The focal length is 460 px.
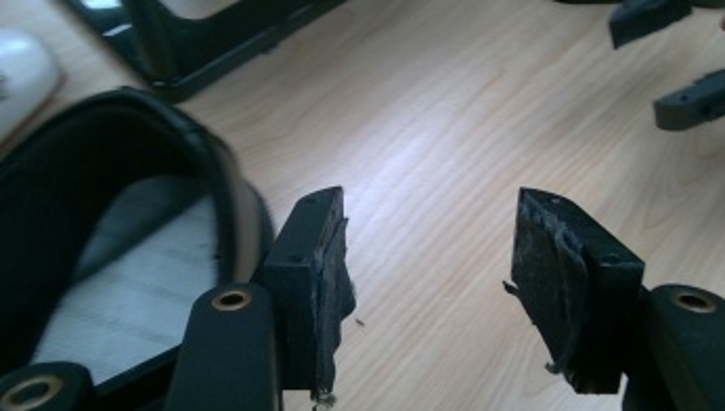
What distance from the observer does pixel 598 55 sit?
0.312 metres

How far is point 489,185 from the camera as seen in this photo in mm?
253

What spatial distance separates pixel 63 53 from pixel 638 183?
0.333 metres

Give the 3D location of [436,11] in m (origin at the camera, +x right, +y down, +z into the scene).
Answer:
(0.050, -0.129, 0.304)

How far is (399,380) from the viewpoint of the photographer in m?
0.203

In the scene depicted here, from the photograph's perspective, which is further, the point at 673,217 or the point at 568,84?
the point at 568,84

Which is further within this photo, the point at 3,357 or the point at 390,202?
the point at 390,202

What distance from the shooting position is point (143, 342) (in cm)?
18.4

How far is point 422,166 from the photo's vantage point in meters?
0.252

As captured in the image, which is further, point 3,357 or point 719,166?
point 719,166

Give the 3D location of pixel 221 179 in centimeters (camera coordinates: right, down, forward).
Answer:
(-4.0, -0.7, 13.0)

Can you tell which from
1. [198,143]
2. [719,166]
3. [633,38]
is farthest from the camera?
[719,166]

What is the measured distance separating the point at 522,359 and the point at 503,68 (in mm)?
182

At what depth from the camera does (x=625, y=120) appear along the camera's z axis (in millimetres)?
291

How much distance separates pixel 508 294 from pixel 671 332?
173mm

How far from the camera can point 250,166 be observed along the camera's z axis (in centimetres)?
23.5

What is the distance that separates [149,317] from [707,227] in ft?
1.016

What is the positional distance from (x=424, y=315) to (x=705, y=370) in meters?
0.168

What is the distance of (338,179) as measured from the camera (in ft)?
0.789

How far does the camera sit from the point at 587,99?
293 millimetres

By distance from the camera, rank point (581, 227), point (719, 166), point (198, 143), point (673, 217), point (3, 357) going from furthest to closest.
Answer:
point (719, 166) → point (673, 217) → point (3, 357) → point (198, 143) → point (581, 227)

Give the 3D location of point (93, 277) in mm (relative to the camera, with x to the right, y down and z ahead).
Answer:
(-110, 30, 189)
